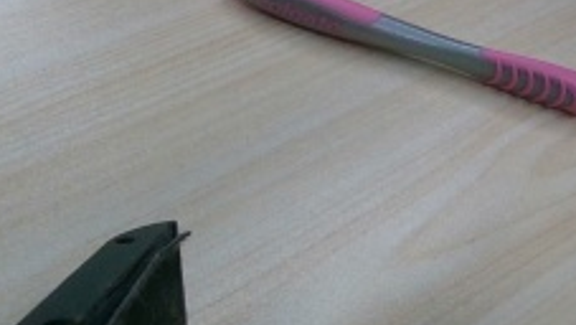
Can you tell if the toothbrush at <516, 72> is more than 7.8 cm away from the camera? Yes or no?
Yes.
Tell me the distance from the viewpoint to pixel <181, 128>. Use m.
0.171 m.
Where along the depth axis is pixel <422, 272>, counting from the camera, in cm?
14.9 cm.
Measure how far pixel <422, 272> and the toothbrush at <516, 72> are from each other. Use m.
0.081 m.
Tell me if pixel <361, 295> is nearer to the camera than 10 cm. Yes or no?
No.
